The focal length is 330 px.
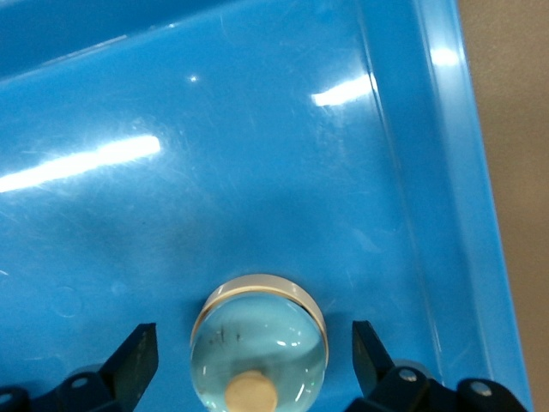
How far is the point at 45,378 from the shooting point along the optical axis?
177mm

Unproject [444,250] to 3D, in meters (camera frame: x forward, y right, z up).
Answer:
(0.134, 0.069, -0.017)

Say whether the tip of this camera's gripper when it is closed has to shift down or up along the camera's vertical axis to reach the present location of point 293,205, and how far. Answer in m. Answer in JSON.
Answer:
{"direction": "up", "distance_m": 0.061}

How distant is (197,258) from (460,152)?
0.394 ft

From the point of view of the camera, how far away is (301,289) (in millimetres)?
157

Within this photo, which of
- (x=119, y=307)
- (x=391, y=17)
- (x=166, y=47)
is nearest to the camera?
(x=391, y=17)

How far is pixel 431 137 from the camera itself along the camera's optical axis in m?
0.122

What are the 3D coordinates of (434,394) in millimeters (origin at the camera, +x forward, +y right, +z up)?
(100, 48, -57)

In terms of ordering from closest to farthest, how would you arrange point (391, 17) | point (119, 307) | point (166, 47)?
1. point (391, 17)
2. point (166, 47)
3. point (119, 307)

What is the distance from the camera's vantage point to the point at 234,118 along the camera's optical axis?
0.483 ft

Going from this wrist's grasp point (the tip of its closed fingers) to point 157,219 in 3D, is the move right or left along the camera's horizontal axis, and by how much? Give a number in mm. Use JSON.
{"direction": "left", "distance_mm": 46}

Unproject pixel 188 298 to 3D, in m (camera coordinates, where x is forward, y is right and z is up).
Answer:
(0.164, -0.044, -0.045)

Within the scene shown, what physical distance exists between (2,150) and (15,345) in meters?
0.102

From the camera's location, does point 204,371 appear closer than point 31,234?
Yes

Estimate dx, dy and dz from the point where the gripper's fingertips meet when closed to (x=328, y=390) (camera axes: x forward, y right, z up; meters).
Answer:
(0.006, 0.037, -0.034)

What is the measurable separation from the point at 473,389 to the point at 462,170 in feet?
0.232

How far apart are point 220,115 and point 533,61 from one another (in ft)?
0.447

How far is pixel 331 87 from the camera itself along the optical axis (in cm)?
14.3

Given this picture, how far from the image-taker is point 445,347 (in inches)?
6.00

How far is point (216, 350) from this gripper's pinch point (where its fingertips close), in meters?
0.034

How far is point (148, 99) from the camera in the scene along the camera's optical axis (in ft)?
0.484

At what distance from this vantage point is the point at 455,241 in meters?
0.127

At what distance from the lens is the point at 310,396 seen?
0.135 metres

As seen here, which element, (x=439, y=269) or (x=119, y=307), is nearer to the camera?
(x=439, y=269)

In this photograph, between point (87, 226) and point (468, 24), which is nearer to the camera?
point (468, 24)

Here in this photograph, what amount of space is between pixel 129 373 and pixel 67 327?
0.074 metres

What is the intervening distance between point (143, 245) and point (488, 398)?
145 millimetres
